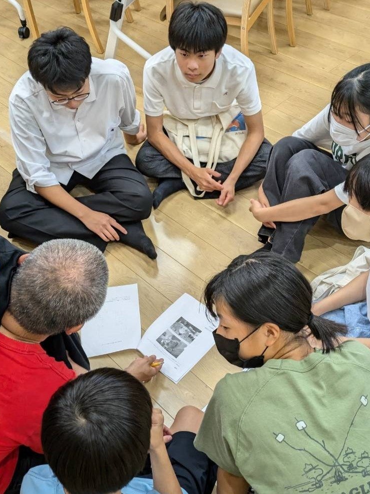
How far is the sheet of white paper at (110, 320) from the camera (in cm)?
193.6
